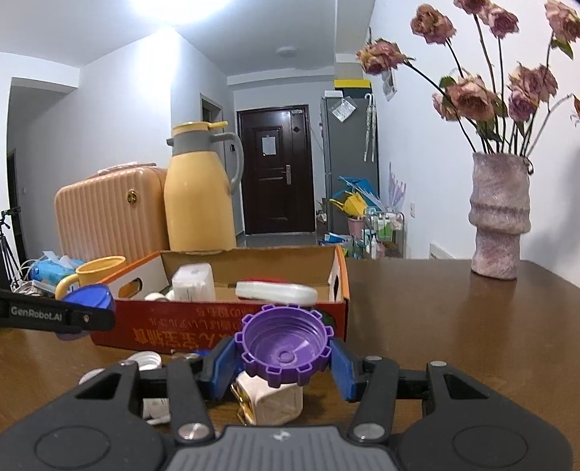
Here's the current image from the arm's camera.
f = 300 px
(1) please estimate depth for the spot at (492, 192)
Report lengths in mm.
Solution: Roughly 451 mm from the viewpoint.
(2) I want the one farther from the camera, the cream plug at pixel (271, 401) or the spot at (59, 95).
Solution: The spot at (59, 95) is further.
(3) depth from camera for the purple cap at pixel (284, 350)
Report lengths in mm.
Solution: About 144 mm from the camera.
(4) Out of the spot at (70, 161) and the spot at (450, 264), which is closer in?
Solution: Looks like the spot at (450, 264).
